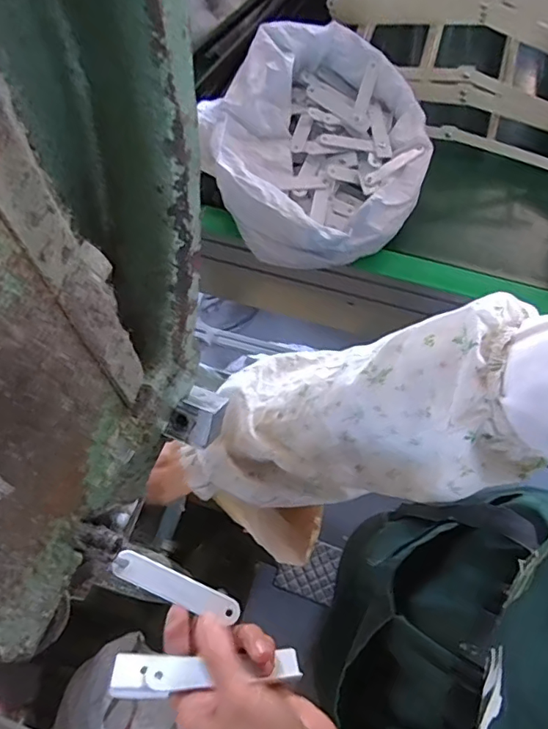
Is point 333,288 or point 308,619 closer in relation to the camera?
point 333,288

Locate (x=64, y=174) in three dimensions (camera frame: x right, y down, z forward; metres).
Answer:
(-0.062, -0.056, 0.167)

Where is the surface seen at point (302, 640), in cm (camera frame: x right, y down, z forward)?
(6.6, 63.2, 112.7)

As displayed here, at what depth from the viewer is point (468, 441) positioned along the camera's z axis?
0.295 m

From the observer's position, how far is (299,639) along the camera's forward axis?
112.8 cm

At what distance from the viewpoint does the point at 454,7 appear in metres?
0.782

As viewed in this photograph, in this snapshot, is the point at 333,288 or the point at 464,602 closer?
the point at 464,602

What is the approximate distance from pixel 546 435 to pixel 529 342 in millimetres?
54

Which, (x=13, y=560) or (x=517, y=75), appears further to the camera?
(x=517, y=75)

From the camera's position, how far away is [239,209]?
66.9 cm

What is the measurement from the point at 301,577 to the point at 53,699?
614mm

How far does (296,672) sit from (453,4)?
2.883ft

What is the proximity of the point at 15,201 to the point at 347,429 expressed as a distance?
306 millimetres

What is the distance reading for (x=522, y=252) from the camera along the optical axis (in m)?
1.047

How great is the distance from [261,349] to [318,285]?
708 mm

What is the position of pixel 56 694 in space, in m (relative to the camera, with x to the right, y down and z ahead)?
(-0.486, 0.745, 1.139)

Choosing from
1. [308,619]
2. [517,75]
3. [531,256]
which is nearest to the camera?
[517,75]

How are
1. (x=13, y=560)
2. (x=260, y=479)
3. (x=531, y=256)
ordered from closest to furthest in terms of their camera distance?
(x=13, y=560), (x=260, y=479), (x=531, y=256)

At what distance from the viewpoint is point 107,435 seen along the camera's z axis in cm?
16.4

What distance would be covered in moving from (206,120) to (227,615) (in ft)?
2.089

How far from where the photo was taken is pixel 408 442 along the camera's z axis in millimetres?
359

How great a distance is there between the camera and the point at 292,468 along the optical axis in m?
0.408

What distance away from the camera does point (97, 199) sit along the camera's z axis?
182 millimetres
